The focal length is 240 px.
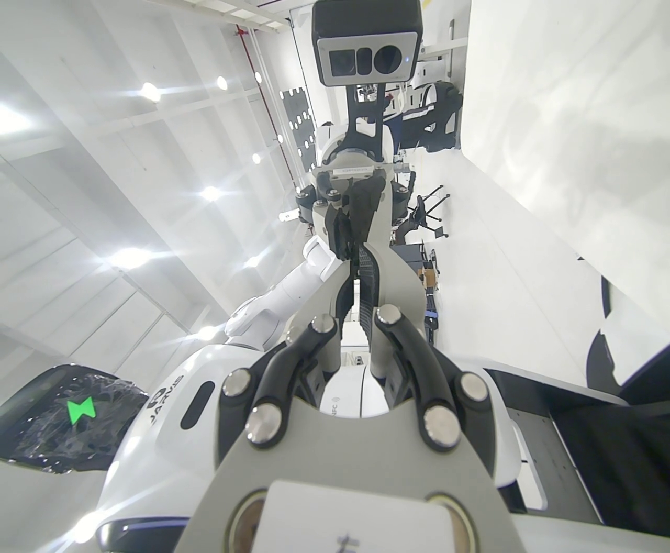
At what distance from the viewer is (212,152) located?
14.655 ft

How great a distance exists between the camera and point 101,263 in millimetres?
3091

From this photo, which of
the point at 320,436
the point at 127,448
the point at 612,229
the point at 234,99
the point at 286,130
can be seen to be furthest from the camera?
the point at 286,130

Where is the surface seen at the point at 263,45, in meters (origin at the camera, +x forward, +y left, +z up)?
(5.394, 2.115, 4.912)

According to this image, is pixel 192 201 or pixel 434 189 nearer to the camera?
pixel 434 189

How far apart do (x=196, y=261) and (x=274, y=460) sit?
16.313 ft

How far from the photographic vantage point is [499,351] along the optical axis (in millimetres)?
2026

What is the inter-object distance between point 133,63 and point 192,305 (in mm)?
3778

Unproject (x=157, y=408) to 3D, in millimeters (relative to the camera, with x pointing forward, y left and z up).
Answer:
(368, 311, -236)

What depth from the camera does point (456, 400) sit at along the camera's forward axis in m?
0.07

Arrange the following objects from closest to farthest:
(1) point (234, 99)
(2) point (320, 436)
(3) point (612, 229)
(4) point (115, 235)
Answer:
(2) point (320, 436), (3) point (612, 229), (4) point (115, 235), (1) point (234, 99)

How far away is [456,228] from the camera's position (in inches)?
117.72

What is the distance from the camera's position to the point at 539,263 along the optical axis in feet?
4.58

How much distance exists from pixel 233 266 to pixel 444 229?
418.6 centimetres

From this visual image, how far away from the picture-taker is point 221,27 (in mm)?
4741

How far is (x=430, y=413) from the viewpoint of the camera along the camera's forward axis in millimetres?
60

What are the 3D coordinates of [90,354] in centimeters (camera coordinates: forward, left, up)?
(298.1, 338.8, -122.4)

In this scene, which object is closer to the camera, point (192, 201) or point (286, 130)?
point (192, 201)

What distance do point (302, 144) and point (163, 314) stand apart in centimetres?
499.3

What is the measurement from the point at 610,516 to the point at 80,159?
15.996 ft

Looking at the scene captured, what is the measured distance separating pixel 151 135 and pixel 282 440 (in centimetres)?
504.5

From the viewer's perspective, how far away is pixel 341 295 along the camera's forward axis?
10.8 centimetres

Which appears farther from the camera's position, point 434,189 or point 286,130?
point 286,130
